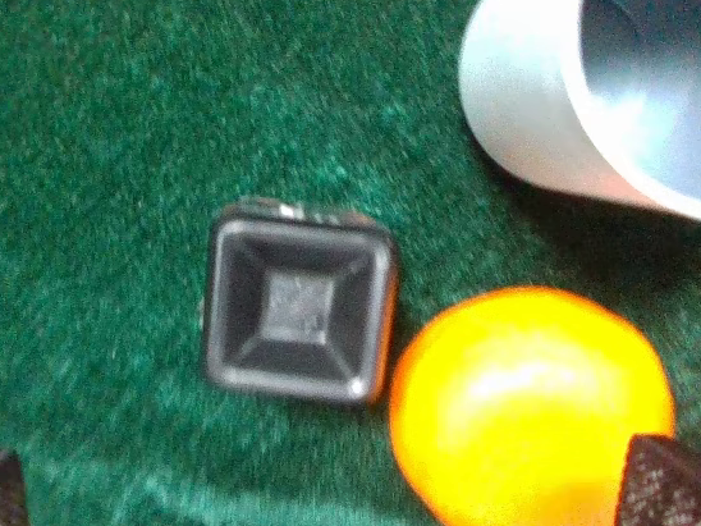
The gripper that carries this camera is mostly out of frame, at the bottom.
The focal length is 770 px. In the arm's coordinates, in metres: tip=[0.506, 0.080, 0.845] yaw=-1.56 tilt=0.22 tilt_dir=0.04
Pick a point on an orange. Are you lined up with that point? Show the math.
Orange: pixel (522, 393)
Spot straight below the gripper: (313, 405)
Error right in the image ≈ 0.051 m
Error up in the image ≈ -0.005 m
Image right, in the arm's axes = (cos(yaw), sin(yaw)) = (cos(-1.56), sin(-1.56)) = (0.011, -1.000)
Image up, in the arm's axes = (-sin(yaw), cos(yaw)) = (1.000, 0.011)
Move = error right * image right + error up * image up = 0.051 * (0.011, -1.000) + (-0.005) * (1.000, 0.011) = (-0.004, -0.051) m
Goal = tip + move = (0.506, 0.080) + (-0.004, -0.051) = (0.502, 0.029) m
Length of the move = sqrt((-0.004)^2 + (-0.051)^2) = 0.051 m
Lined up (within 0.02 m)? 0.051 >= 0.02, so no
